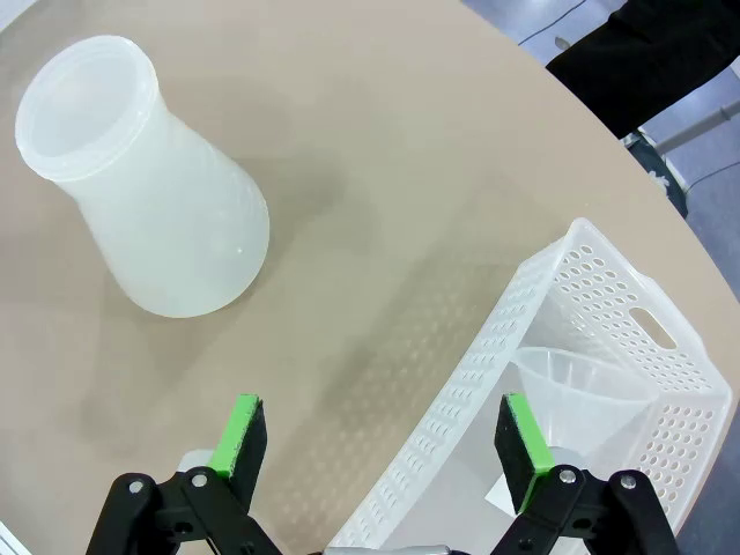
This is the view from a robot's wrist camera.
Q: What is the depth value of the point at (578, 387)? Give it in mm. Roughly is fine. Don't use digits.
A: Two hundred eighty-nine millimetres
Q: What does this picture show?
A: A black gripper with green-edged fingers is over a beige table holding a translucent white container and a white perforated basket with a clear plastic item inside.
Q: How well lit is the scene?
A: Brightly lit, with soft shadows
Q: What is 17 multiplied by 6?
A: 102
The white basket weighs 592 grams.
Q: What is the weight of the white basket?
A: 592 grams
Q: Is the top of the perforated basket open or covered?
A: Open
